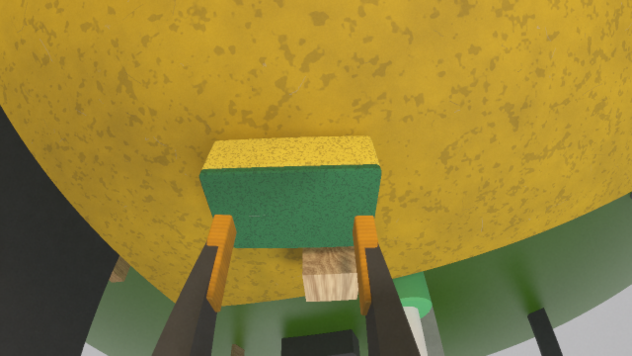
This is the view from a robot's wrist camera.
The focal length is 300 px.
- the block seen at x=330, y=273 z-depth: 234 mm
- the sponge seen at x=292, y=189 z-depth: 185 mm
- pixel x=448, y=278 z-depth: 1661 mm
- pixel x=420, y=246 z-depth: 292 mm
